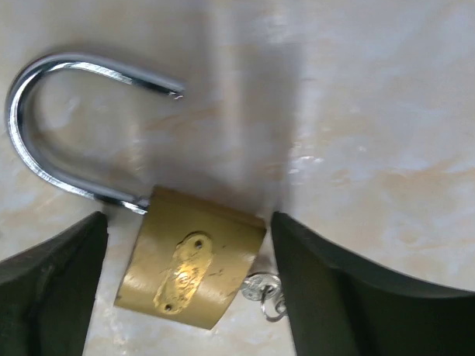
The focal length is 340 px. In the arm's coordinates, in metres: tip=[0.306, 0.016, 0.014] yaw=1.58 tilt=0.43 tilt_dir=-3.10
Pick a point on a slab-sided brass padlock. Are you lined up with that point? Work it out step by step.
Slab-sided brass padlock: at (199, 239)
Going straight down, the gripper lands at: (192, 218)
Offset right in the image ~ 0.003 m
Offset up in the image ~ -0.002 m
Image right, in the arm's axes = (cos(yaw), sin(yaw)) = (cos(1.58), sin(1.58)) = (-0.009, 1.000)
Image up, in the arm's axes = (-sin(yaw), cos(yaw)) = (-1.000, -0.009)
Move = offset right * image right + offset up * image up = 0.003 * (-0.009, 1.000) + (-0.002) * (-1.000, -0.009) = (0.002, 0.003) m
New position = tip + move = (0.306, 0.016) + (0.002, 0.003) = (0.308, 0.019) m
Length of the move = sqrt(0.002**2 + 0.003**2) = 0.004 m
Lined up (within 0.02 m)? 0.004 < 0.02, so yes
